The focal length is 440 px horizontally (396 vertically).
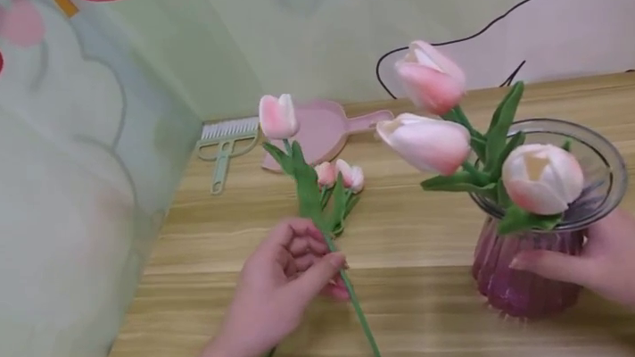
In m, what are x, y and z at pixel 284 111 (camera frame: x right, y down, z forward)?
(-0.028, -0.064, 0.378)

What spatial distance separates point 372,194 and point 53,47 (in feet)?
1.321

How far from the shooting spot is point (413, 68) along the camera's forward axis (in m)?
0.236

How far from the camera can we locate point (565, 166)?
16.5cm

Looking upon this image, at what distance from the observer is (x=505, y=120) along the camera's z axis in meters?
0.262

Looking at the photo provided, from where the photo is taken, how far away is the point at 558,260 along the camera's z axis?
0.308 metres

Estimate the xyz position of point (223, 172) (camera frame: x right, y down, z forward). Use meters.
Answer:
(-0.140, -0.010, 0.668)

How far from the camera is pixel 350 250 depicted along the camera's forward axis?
522 mm

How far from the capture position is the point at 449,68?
236 mm

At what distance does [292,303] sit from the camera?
0.370 m

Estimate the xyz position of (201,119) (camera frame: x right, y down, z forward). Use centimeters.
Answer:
(-18.7, -10.8, 73.2)

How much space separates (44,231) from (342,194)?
31.3 cm

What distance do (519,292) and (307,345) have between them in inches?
9.01

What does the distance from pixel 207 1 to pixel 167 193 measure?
0.974ft

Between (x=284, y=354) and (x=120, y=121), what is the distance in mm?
364

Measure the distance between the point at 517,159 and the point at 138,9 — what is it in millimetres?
562

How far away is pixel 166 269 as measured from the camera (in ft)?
1.939

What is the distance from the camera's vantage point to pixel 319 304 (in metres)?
0.486
